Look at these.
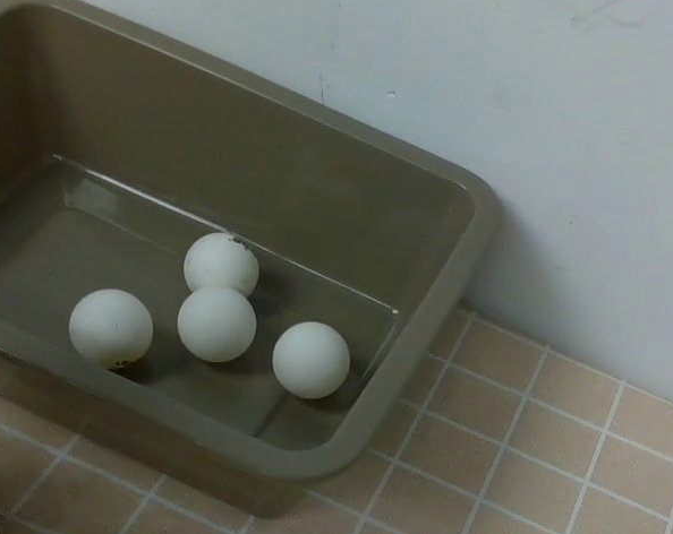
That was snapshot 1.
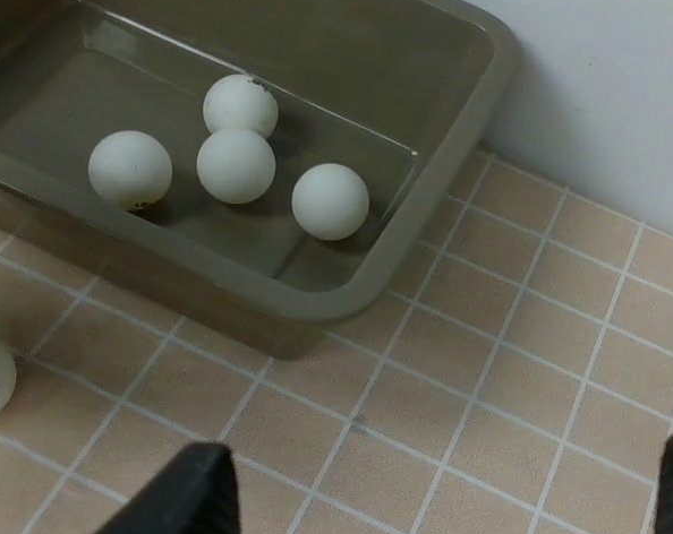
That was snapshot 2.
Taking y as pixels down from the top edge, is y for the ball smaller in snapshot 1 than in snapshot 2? no
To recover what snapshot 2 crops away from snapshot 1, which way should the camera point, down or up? up
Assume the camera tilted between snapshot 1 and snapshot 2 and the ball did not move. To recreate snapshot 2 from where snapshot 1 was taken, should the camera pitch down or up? down
